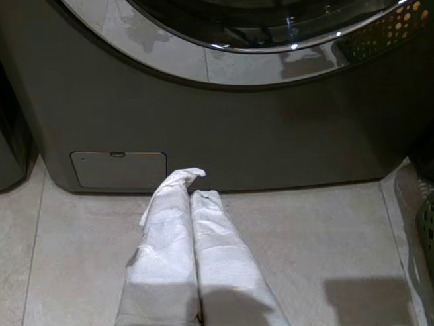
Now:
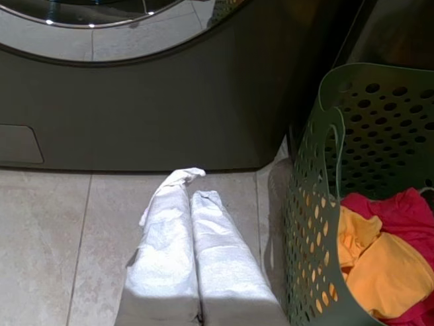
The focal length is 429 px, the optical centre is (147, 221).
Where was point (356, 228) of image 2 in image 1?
out of view
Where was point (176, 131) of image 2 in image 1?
[316, 147]
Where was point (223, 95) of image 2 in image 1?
[380, 108]
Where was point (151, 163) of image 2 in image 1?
[277, 179]
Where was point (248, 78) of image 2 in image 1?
[412, 90]
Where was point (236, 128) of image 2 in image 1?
[379, 140]
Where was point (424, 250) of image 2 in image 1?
out of view
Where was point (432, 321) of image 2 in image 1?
out of view
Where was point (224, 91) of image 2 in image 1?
[381, 104]
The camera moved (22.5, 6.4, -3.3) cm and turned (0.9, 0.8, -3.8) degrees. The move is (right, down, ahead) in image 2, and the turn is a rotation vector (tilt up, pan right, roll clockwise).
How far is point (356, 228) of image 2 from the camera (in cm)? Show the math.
In image 1: out of view, so can't triangulate
Depth by eye: about 61.8 cm
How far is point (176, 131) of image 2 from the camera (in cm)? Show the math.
In image 1: (316, 147)
Lens distortion: small
With the camera's turn undone = (316, 147) rotated by (-0.9, -0.8, 3.8) degrees = (313, 165)
Shift in x = 313 - 176 = 137 px
Pixels from centre = 313 - 147 = 166 px
Depth = (focal length * move right - pixels from centre * move ahead) / shift = (429 * 22.5 - 166 * (-3.3)) / 137 = (9652.5 - (-547.8)) / 137 = 10200.3 / 137 = 74.5 cm
